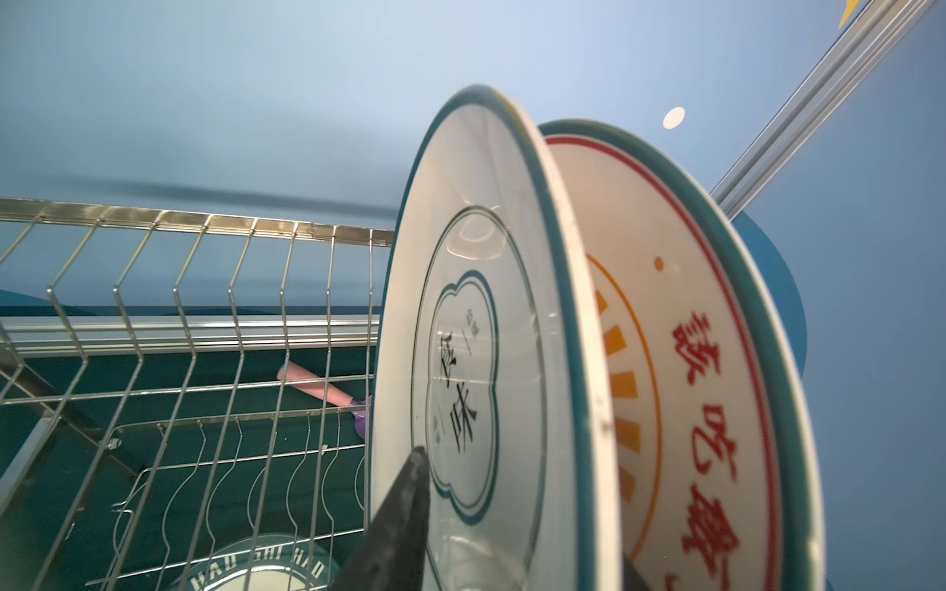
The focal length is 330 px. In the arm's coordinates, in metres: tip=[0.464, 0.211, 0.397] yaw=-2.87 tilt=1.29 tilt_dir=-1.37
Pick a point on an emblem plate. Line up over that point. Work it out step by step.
Emblem plate: at (461, 307)
Spot straight below the gripper: (471, 460)
Gap right in the picture ≈ -0.003 m
Gap up in the picture ≈ 0.060 m
Picture right, in the arm's axes = (cos(yaw), sin(yaw)) = (cos(-2.87), sin(-2.87)) = (-0.963, -0.268)
Picture up, in the arm's axes = (-sin(yaw), cos(yaw)) = (0.268, -0.963)
Move = gap right × picture right + gap up × picture up = -0.003 × (-0.963, -0.268) + 0.060 × (0.268, -0.963) = (0.019, -0.057) m
Goal = tip + move = (0.464, 0.211) + (0.019, -0.057) = (0.483, 0.154) m
Length of the move = √(0.019² + (-0.057)²) = 0.060 m
Lined up to begin with (within 0.02 m)? 0.060 ≥ 0.02, so no
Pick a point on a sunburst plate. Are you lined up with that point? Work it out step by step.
Sunburst plate: at (691, 358)
Spot straight below the gripper: (471, 460)
Gap right in the picture ≈ 0.041 m
Gap up in the picture ≈ 0.009 m
Picture right, in the arm's axes = (cos(yaw), sin(yaw)) = (cos(-2.87), sin(-2.87)) = (-0.963, -0.268)
Picture up, in the arm's axes = (-sin(yaw), cos(yaw)) = (0.268, -0.963)
Move = gap right × picture right + gap up × picture up = 0.041 × (-0.963, -0.268) + 0.009 × (0.268, -0.963) = (-0.037, -0.020) m
Goal = tip + move = (0.464, 0.211) + (-0.037, -0.020) = (0.427, 0.191) m
Length of the move = √((-0.037)² + (-0.020)²) = 0.042 m
Lined up (within 0.02 m)? 0.042 ≥ 0.02, so no
